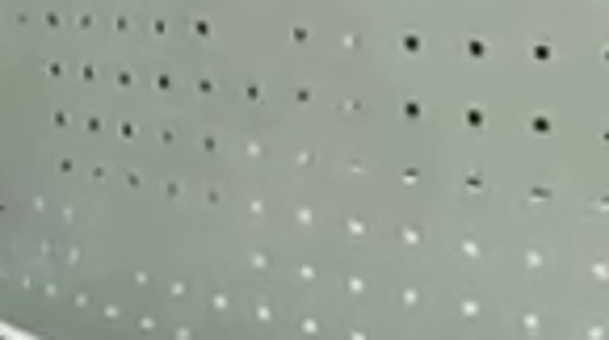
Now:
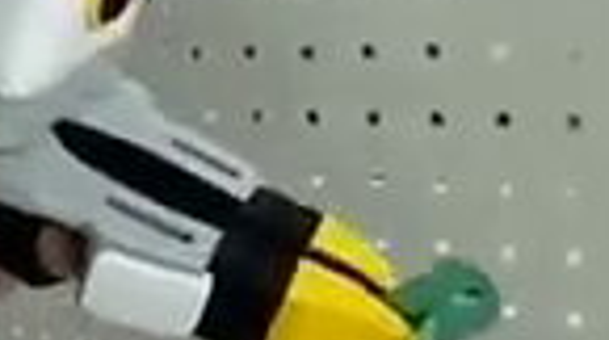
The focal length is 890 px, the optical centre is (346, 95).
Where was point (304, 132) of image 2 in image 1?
[428, 129]
